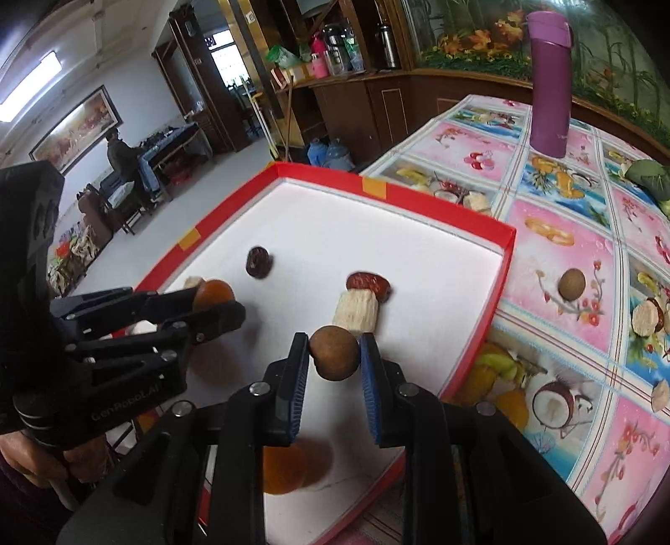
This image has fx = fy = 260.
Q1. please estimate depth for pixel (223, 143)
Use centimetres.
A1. Around 317.3 centimetres.

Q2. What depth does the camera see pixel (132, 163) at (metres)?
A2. Around 2.216 metres.

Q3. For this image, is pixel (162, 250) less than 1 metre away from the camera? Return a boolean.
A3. False

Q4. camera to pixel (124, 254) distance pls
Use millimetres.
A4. Around 2308 millimetres.

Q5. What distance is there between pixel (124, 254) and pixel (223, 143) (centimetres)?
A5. Around 207.8 centimetres.

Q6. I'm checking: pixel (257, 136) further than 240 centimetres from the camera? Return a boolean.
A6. True

